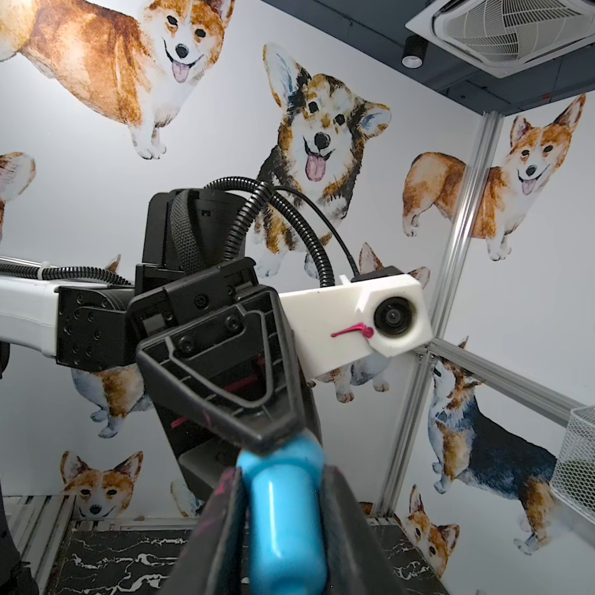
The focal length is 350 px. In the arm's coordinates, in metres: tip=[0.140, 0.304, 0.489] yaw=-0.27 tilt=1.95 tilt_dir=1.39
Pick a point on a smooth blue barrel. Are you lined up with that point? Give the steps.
Smooth blue barrel: pixel (280, 510)
Spot straight below the gripper: (287, 484)
Gap right in the picture ≈ -0.002 m
Gap up in the picture ≈ -0.016 m
Picture right, in the arm's axes = (cos(yaw), sin(yaw)) = (cos(-0.27), sin(-0.27)) = (0.964, -0.267)
Picture up, in the arm's axes = (-sin(yaw), cos(yaw)) = (0.267, 0.964)
Move = gap right × picture right + gap up × picture up = -0.002 × (0.964, -0.267) + (-0.016) × (0.267, 0.964) = (-0.006, -0.015) m
Target = tip + move = (0.140, 0.304) + (-0.006, -0.015) = (0.134, 0.289) m
Length of the move = √((-0.006)² + (-0.015)²) = 0.016 m
Lined up (within 0.02 m)? 0.016 < 0.02, so yes
